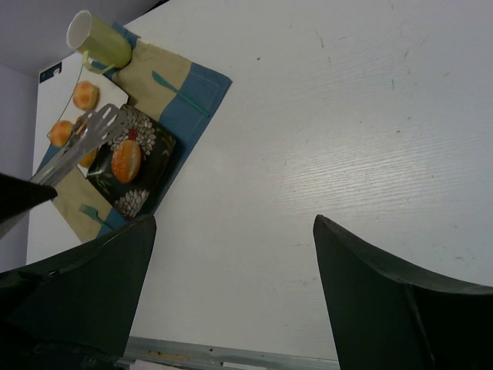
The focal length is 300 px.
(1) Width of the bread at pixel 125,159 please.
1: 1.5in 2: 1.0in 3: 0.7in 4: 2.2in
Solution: 4: 2.2in
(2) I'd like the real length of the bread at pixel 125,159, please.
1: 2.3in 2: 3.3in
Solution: 2: 3.3in
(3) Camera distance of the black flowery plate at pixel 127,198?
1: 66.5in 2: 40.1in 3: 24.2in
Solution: 3: 24.2in
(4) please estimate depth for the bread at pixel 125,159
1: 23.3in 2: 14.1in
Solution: 1: 23.3in
